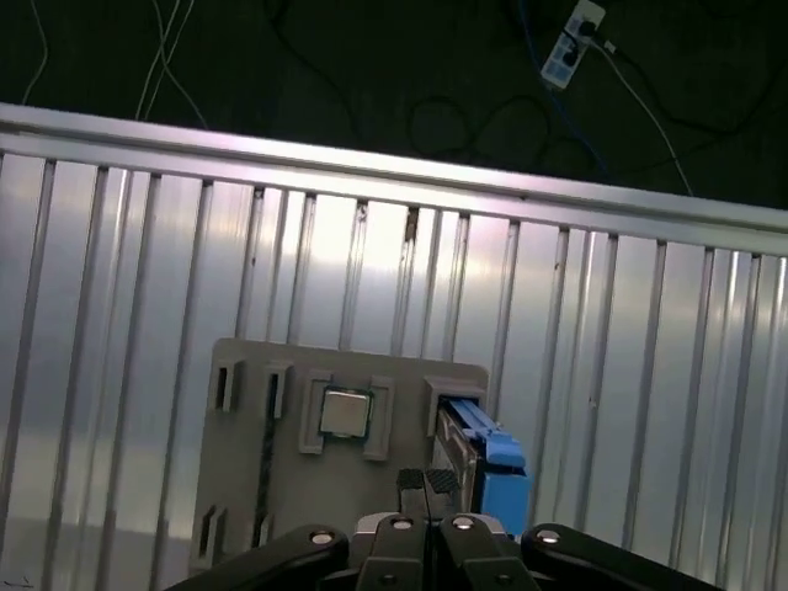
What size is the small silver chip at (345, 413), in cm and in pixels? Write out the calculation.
Actual size ≈ 3.3 cm
Edge pixels: (342, 436), (349, 391)
Size in pixels = √((349 - 342)² + (436 - 391)²) = 46 px
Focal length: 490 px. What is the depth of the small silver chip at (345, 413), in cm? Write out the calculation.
Distance from the camera = focal length · actual size / size in pixels = 490 · 3.3 / 46 = 35.2 cm
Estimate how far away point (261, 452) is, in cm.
35.6
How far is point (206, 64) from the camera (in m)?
1.21
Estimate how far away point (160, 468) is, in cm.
36.6
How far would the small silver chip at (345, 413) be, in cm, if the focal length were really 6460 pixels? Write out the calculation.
Distance from the camera = focal length · actual size / size in pixels = 6460 · 3.3 / 46 = 463.4 cm
